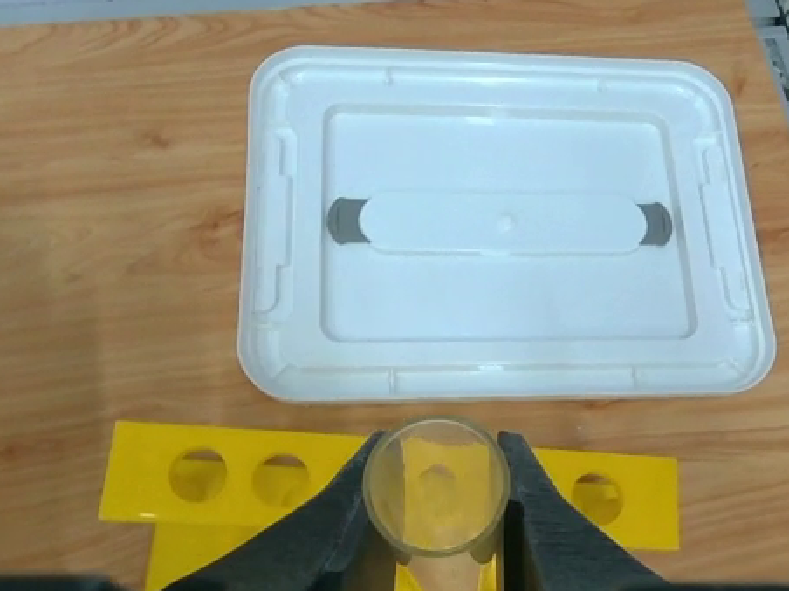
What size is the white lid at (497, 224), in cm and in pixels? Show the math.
True size ≈ 29.7 cm
Edge pixels: (245, 224), (751, 224)
Size in the image = 751 - 245 = 506 px
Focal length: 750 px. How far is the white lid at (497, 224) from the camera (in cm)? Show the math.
Distance = focal length × true size / size in the image = 750 × 29.7 / 506 = 44.0 cm
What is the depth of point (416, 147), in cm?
44.9
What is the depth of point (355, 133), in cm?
44.7
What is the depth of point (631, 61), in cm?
47.8
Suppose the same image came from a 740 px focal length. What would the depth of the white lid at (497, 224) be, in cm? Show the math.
Distance = focal length × true size / size in the image = 740 × 29.7 / 506 = 43.4 cm
